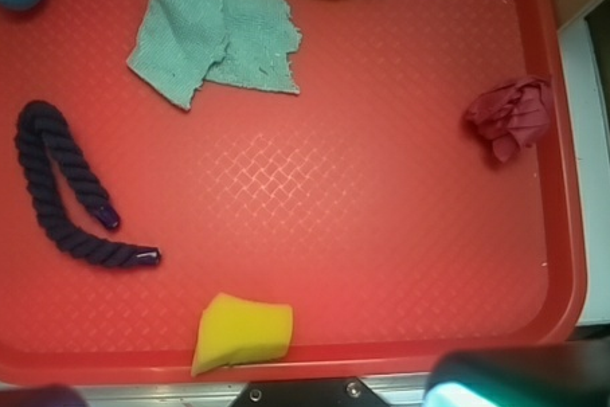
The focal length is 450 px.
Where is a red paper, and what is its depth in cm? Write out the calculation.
Location: (509, 117)
Edge pixels: (483, 139), (550, 85)
Size in the image = √((550 - 483)² + (139 - 85)²) = 86 px
Actual size ≈ 4.9 cm
Depth = focal length × actual size / size in the image = 450 × 4.9 / 86 = 25.6 cm
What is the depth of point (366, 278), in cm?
29.0
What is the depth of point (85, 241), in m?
0.282
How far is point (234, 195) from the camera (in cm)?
29.1
